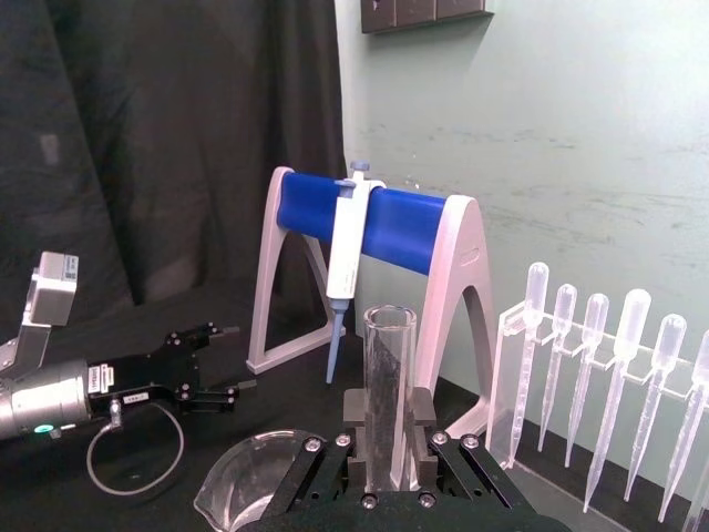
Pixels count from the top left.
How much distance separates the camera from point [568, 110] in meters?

0.648 m

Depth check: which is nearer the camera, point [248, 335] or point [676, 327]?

Point [676, 327]

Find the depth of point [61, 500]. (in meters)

0.420 m

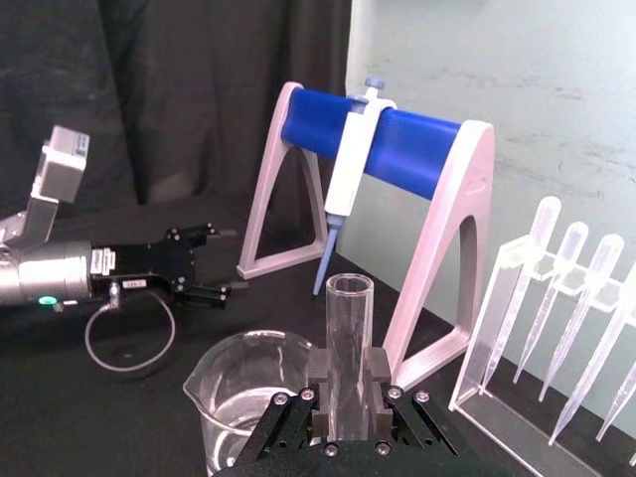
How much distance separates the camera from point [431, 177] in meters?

0.347 m

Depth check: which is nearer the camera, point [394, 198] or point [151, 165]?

Point [151, 165]

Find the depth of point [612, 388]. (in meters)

0.669 m

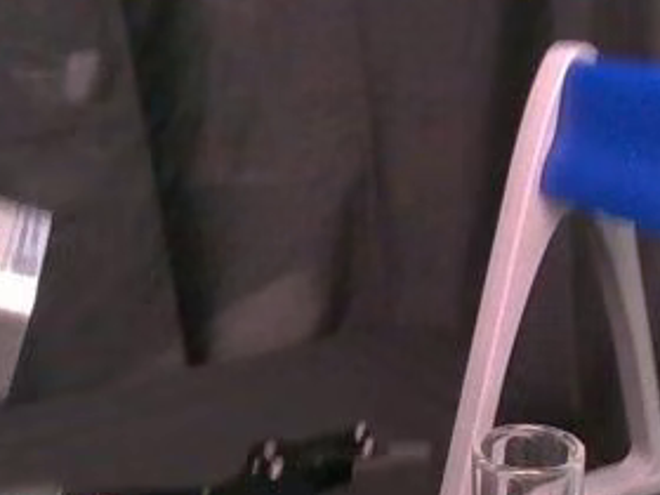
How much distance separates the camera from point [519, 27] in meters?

0.802 m

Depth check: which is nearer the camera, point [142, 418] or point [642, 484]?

Point [642, 484]

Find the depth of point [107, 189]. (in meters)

0.731 m

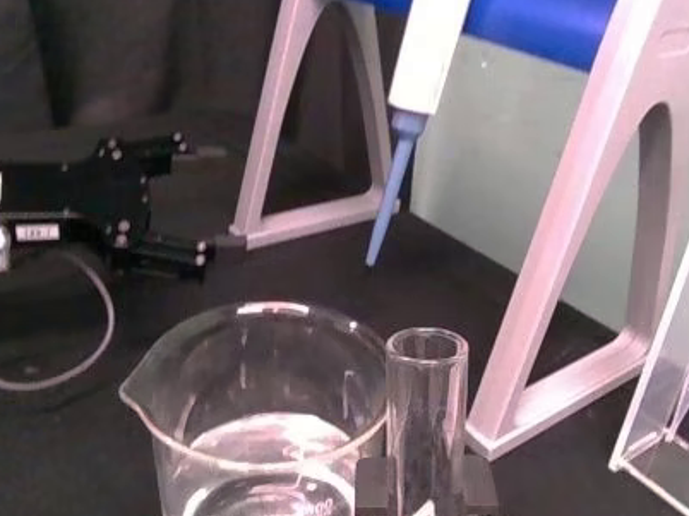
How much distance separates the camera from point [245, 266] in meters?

0.546 m

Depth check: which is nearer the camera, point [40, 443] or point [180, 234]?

Point [40, 443]

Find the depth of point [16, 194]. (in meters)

0.364 m

